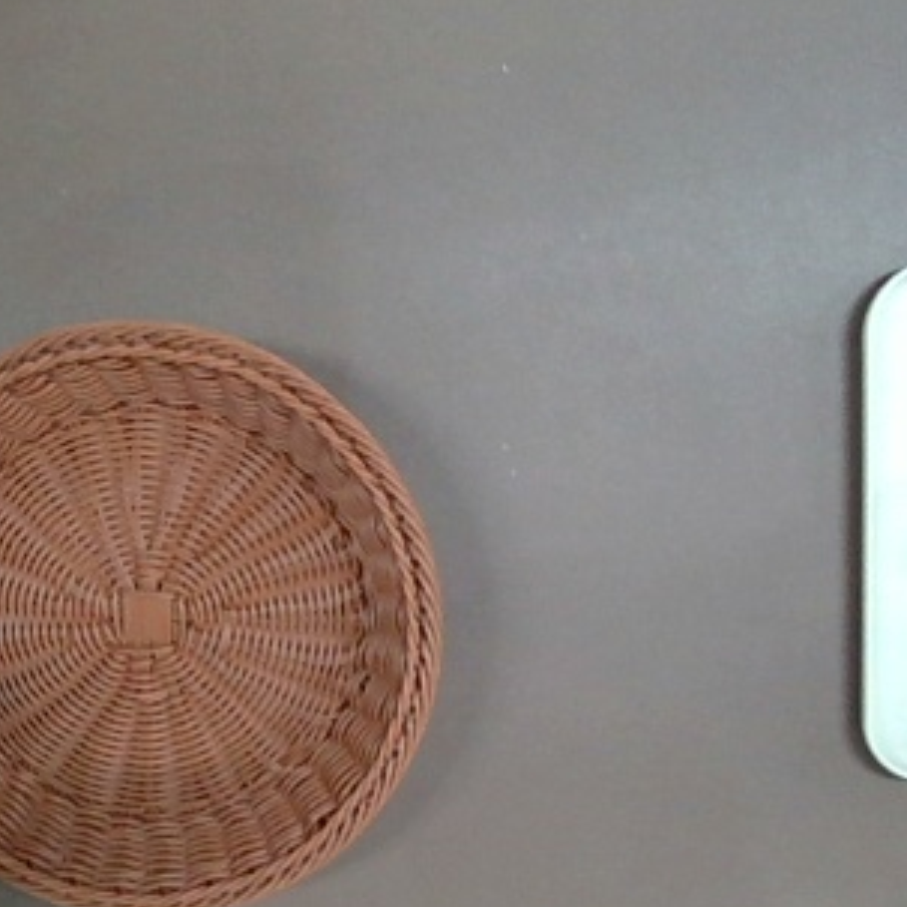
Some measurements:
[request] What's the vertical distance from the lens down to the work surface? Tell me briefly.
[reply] It's 60.3 cm up.
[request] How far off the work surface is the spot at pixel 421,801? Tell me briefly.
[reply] It's 0.0 cm up.
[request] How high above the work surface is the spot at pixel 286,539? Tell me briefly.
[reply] Its height is 1.6 cm.
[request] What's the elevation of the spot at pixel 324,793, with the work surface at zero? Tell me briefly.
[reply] It's 3.9 cm up.
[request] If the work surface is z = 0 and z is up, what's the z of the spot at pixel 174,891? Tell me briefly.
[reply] It's 4.8 cm up.
